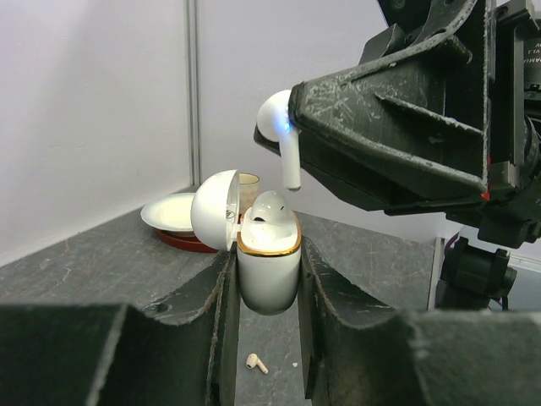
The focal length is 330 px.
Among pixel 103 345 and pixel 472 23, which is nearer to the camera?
pixel 103 345

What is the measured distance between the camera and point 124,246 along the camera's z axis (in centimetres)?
68.4

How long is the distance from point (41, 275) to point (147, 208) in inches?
9.77

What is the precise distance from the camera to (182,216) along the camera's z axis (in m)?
0.789

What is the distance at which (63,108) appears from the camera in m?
0.667

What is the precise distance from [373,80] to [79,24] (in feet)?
2.485

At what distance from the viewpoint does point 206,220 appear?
0.110 metres

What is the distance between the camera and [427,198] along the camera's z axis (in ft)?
0.444

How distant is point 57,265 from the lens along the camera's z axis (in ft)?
2.003

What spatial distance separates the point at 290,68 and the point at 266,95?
3.76 inches

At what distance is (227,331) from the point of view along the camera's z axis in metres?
0.087

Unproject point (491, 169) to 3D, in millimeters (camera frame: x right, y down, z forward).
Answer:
(88, -14, 134)

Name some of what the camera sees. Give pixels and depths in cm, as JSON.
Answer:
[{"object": "held earbud", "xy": [279, 118], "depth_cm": 10.2}, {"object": "charging case", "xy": [269, 288], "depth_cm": 11.1}, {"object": "loose earbud", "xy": [254, 362], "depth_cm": 43.1}]

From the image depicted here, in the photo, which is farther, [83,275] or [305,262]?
[83,275]

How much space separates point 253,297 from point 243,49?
88.3 cm

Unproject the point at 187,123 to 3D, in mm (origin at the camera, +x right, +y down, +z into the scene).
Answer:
(-267, -244, 1001)

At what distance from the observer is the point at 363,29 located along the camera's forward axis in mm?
732

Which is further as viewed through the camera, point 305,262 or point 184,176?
point 184,176
